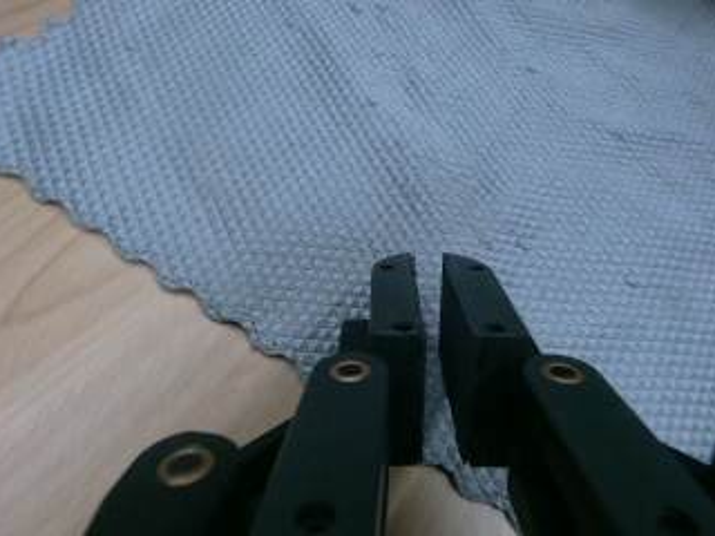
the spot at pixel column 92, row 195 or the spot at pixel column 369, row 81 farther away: the spot at pixel column 369, row 81
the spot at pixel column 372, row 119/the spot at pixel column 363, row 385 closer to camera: the spot at pixel column 363, row 385
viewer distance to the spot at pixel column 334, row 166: 15 cm
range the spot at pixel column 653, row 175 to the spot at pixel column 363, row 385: 16 cm
